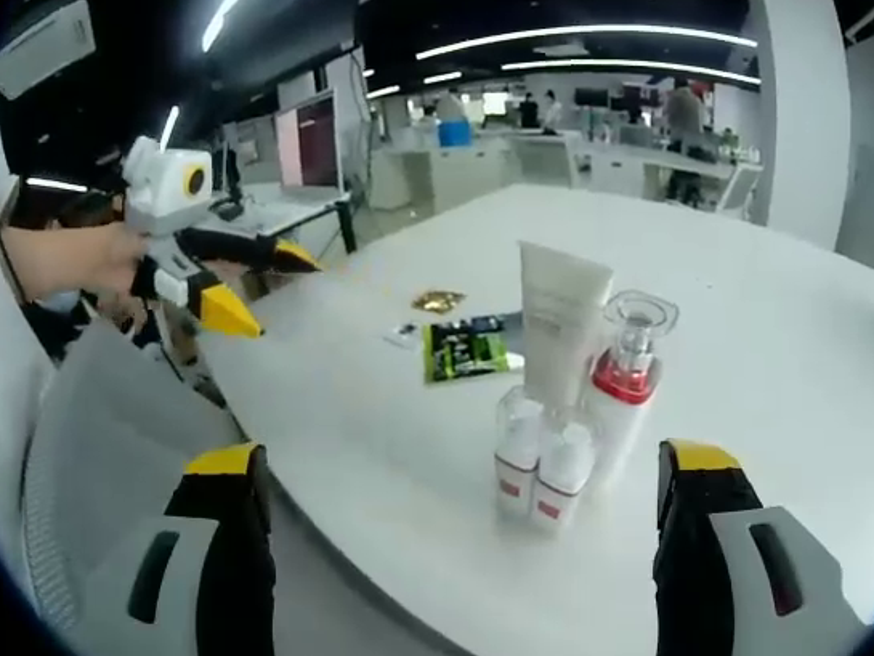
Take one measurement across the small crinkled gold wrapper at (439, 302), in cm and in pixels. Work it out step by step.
Actual span ≈ 7.3 cm
Edge pixels: (412, 302), (459, 302)
Span in pixels = 459 - 412 = 47 px
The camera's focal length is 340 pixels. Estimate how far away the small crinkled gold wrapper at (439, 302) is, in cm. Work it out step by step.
Distance = focal length · actual span / span in pixels = 340 · 7.3 / 47 = 52.8 cm
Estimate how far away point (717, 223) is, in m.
0.770
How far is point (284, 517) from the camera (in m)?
0.222
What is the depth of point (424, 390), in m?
0.357
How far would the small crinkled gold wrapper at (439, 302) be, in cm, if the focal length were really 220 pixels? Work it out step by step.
Distance = focal length · actual span / span in pixels = 220 · 7.3 / 47 = 34.2 cm
